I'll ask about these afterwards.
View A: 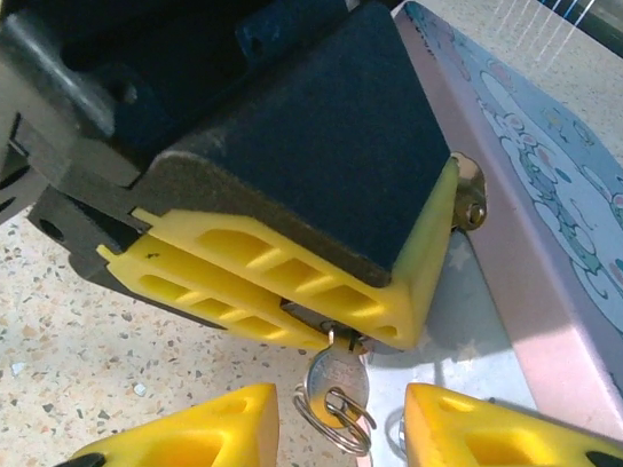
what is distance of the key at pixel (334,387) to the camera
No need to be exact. 101 millimetres
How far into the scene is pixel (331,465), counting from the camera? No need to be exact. 162 millimetres
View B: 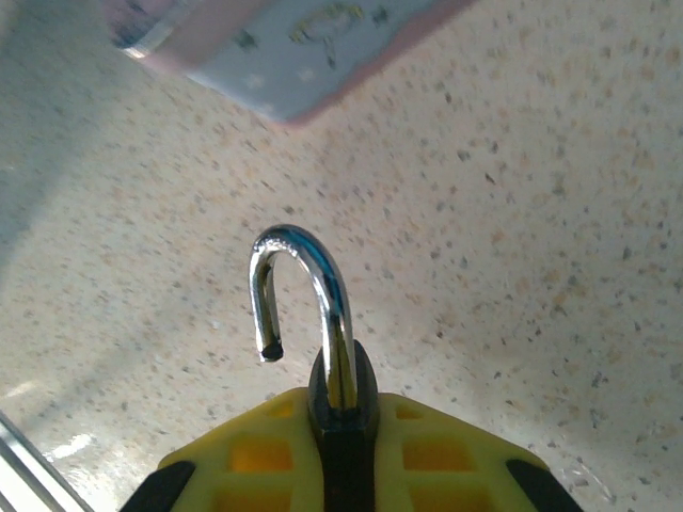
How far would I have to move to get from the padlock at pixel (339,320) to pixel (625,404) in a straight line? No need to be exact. 98 millimetres
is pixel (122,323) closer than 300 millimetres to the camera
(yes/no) yes
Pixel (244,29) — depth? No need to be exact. 111 millimetres
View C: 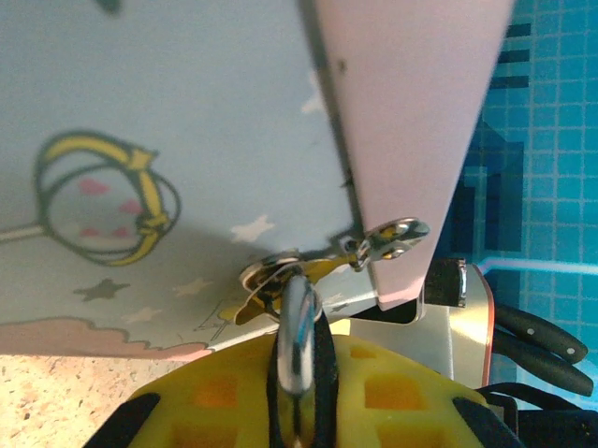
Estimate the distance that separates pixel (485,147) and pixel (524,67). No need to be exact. 141 millimetres
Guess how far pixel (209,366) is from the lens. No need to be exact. 74 millimetres
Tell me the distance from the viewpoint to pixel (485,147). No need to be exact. 598 millimetres
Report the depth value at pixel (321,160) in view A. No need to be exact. 66 millimetres
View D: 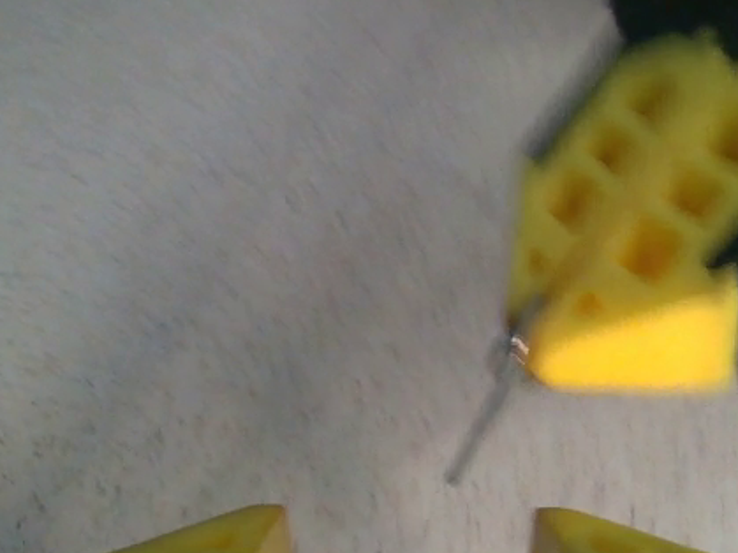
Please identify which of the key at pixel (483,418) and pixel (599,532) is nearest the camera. pixel (599,532)
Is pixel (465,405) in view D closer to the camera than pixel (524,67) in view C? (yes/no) yes
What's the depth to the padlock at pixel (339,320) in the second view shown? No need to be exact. 76 millimetres
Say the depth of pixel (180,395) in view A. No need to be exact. 166 millimetres
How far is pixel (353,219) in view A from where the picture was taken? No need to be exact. 65 millimetres
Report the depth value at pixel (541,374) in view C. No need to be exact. 408 millimetres
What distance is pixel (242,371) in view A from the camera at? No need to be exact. 176 millimetres
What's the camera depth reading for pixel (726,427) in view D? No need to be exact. 311 millimetres
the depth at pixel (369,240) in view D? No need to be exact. 386 millimetres
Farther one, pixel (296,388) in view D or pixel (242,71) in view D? pixel (242,71) in view D
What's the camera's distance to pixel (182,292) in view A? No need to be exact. 95 millimetres
